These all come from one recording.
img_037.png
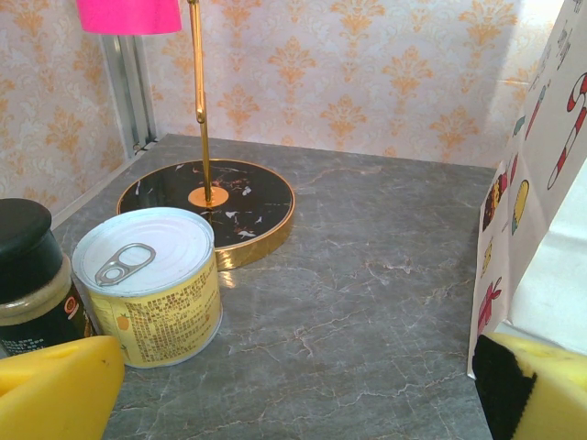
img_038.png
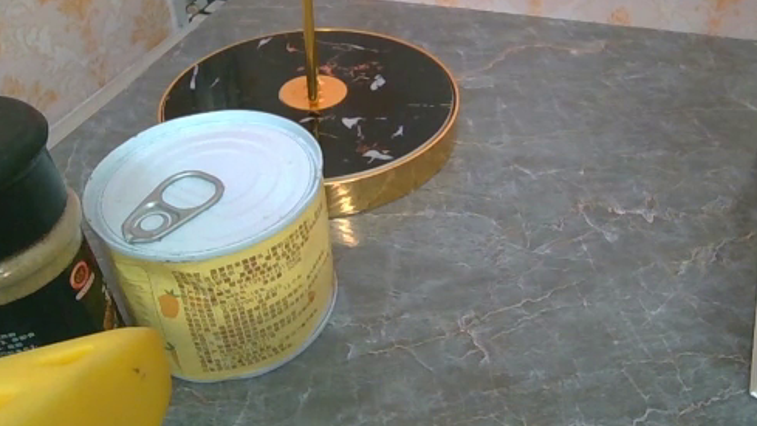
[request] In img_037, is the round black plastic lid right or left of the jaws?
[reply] Left
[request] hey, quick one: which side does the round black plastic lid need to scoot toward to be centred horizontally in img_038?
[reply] Right
